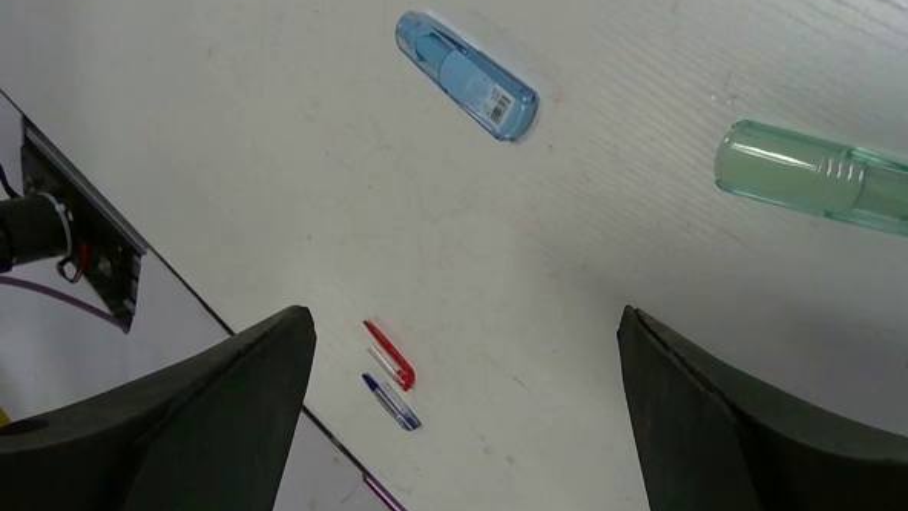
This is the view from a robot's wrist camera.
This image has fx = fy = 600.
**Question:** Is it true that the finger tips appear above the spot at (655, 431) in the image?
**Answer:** Yes.

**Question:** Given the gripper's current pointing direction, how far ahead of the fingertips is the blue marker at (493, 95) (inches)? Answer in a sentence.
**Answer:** For the fingertips to be even with the blue marker at (493, 95), the arm must advance 5.8 inches.

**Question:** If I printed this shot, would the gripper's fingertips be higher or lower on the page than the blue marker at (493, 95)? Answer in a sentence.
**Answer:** The gripper's fingertips are lower in the shot.

